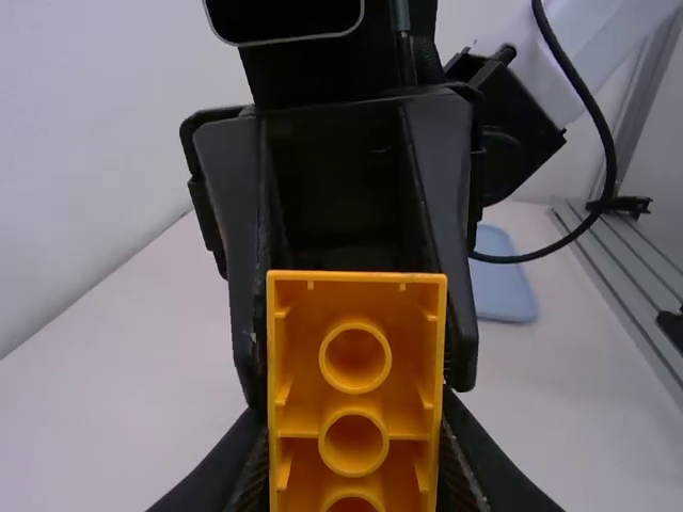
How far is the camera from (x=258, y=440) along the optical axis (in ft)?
0.231

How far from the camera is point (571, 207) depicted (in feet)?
2.763

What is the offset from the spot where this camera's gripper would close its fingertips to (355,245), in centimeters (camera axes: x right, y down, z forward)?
(0.1, -4.0, 5.6)

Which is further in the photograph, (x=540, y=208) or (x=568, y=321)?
(x=540, y=208)

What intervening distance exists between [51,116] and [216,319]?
29.2 cm

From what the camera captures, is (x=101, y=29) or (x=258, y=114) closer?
(x=258, y=114)

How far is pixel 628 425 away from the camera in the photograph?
386mm

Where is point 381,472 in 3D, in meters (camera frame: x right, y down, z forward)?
(0.006, 0.040, 0.077)

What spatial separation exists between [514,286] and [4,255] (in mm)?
612

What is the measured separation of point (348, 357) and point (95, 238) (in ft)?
1.922

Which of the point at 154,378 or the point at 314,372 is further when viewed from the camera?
the point at 154,378

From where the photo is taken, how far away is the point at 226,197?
0.102 m

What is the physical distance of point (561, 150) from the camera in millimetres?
855

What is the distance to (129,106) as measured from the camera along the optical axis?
586 mm

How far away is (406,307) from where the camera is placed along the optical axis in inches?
2.97

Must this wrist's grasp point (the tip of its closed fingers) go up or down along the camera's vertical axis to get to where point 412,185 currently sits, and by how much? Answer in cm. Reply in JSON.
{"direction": "up", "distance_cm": 5.3}

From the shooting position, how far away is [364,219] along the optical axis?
14.6cm

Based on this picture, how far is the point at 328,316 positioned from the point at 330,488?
3.1 cm

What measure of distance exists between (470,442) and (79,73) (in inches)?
23.81

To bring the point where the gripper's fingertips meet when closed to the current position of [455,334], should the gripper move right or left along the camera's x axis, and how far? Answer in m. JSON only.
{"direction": "right", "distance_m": 0.019}

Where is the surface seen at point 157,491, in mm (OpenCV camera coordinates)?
(-144, 172, 307)

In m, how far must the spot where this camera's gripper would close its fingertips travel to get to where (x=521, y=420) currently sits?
0.349

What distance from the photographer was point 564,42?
20.1 cm

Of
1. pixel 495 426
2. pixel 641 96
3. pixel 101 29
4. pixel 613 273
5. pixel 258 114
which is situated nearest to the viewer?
pixel 258 114

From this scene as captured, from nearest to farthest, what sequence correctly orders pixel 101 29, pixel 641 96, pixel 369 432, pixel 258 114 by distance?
pixel 369 432, pixel 258 114, pixel 101 29, pixel 641 96

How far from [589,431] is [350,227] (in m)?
0.359

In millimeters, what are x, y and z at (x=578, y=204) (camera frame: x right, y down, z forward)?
(474, -116, 859)
